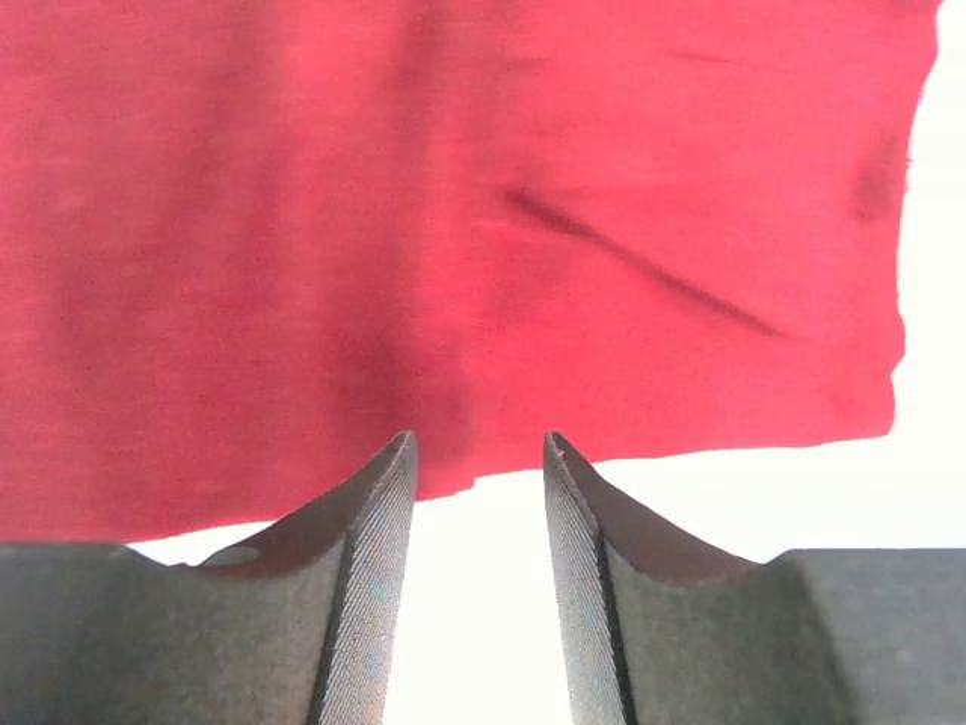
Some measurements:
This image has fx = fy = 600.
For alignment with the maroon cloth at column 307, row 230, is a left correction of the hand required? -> yep
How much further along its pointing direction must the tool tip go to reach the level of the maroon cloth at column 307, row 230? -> Estimated 2.7 inches.
